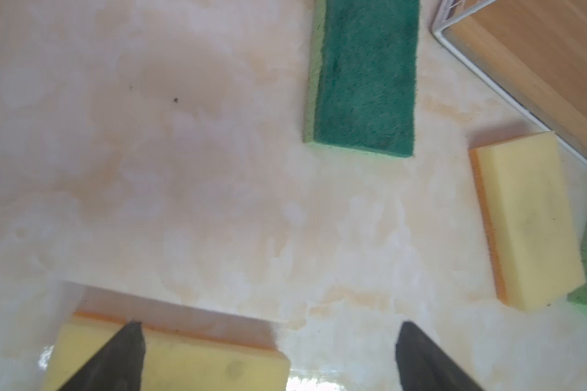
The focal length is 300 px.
<question>Panning which way, left or right, would carry the yellow sponge @ (516, 166) out of view before it ever reaches the centre?
A) left
B) right</question>
<answer>A)</answer>
<question>In a y-up frame laid over the photo, is the y component of the offset vector from the green sponge @ (367, 0) toward the yellow sponge @ (516, 166) negative or positive?
A) negative
B) positive</question>
<answer>A)</answer>
<question>Starting above the yellow sponge @ (516, 166), does the gripper need to move left in the image to reach the green sponge @ (367, 0)?
A) yes
B) no</question>
<answer>A)</answer>
